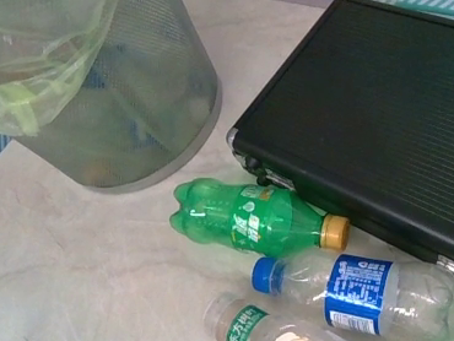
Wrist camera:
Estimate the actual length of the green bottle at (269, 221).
Approx. 0.152 m

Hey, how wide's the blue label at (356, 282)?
Approx. 0.041 m

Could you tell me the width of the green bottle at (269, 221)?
Approx. 0.054 m

